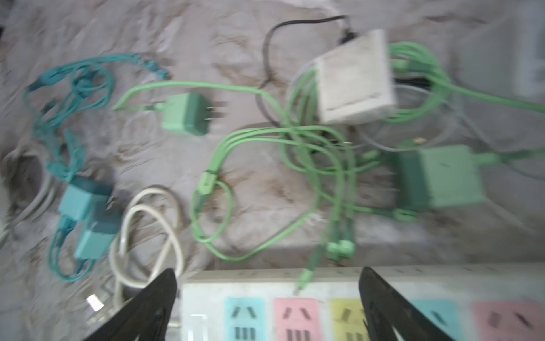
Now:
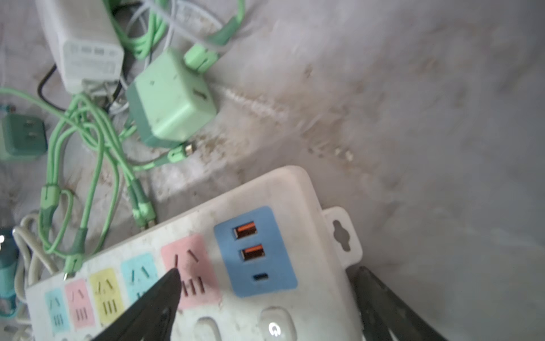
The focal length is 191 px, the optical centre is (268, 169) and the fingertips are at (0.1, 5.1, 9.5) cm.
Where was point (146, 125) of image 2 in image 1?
[425, 194]
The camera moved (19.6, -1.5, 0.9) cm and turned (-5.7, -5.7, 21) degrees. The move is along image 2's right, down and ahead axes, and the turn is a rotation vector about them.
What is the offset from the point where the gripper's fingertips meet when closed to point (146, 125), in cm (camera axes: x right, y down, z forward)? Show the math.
In image 1: (425, 194)
Lens distortion: small
With the camera's turn undone = (425, 194) rotated by (5.7, 5.7, -21) degrees = (456, 109)
Shift in x = 456 - 146 = 310 px
Pixels from centre = 456 - 268 = 188 px
Depth = (focal length * move right - pixels from centre * move ahead) / shift = (191 * 19.6 - 188 * 0.9) / 310 = (3743.6 - 169.2) / 310 = 3574.4 / 310 = 11.5 cm
Right of the camera ≈ -7.3 cm
Down from the camera ≈ -2.4 cm
From the fingertips = (right, down, depth) - fingertips = (-7.3, -2.4, 11.5) - (0.1, 5.1, 9.5) = (-7.4, -7.5, 2.0) cm
Between the fingers? no
